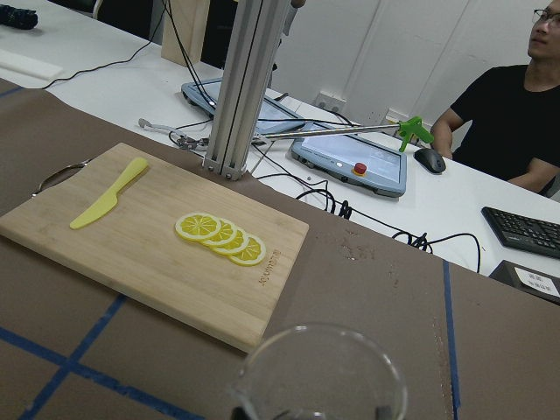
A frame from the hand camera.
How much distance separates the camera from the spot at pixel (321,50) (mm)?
2402 millimeters, roughly.
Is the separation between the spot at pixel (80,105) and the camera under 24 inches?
no
